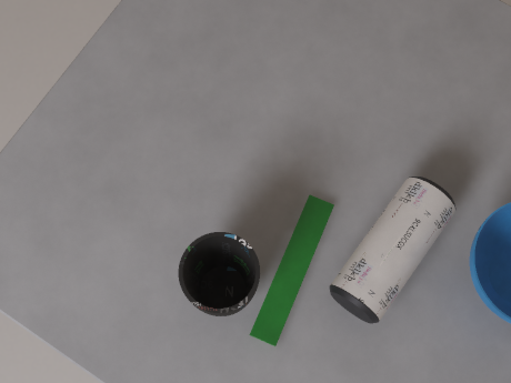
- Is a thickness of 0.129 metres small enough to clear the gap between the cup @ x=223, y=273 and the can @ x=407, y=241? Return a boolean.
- False
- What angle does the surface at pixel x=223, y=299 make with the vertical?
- 90°.
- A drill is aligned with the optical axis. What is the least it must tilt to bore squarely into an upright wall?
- 74°.
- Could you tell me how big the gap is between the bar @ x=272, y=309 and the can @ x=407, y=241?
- 0.028 metres.
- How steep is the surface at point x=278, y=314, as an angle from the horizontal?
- 0°.
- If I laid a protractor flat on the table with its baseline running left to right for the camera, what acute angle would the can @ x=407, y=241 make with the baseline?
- 53°.
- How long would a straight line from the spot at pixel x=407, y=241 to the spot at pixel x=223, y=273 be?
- 0.171 metres.
